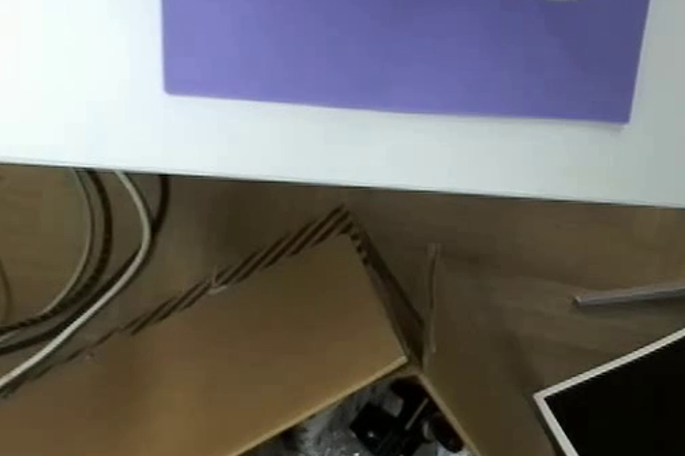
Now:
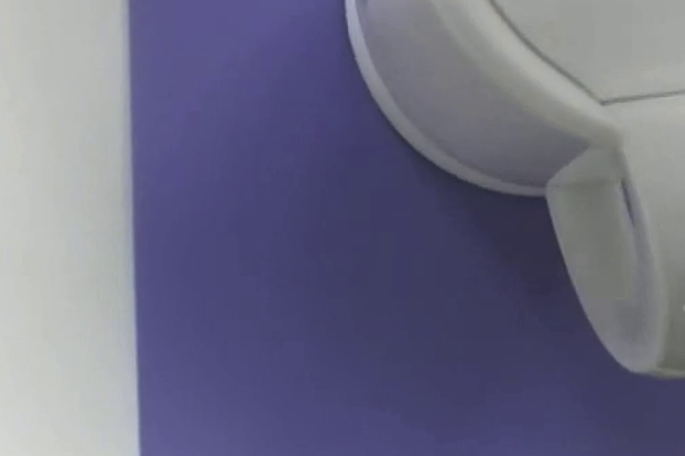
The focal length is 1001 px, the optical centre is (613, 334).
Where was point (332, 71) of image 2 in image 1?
out of view
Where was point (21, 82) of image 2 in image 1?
out of view
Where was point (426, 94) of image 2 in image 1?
out of view
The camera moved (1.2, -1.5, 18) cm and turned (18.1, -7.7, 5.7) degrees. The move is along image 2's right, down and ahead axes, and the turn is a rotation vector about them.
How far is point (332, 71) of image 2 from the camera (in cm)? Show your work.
In image 1: out of view, so can't triangulate
Estimated depth ~ 36.3 cm
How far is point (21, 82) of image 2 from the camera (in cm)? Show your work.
In image 1: out of view, so can't triangulate
Estimated depth ~ 33.8 cm
